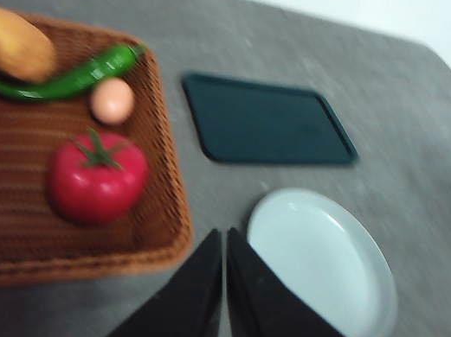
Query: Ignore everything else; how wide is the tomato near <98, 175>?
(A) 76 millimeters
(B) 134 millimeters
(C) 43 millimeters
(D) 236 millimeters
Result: A
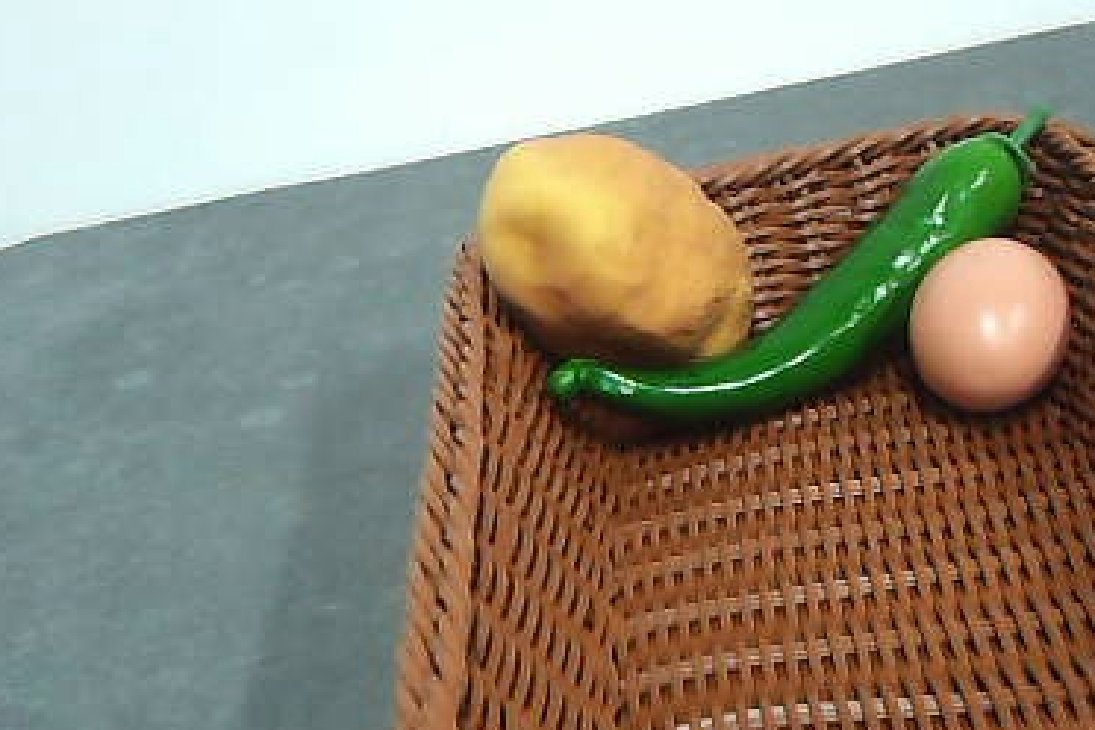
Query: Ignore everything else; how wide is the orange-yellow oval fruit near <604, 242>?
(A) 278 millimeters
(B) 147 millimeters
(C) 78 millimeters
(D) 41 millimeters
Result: C
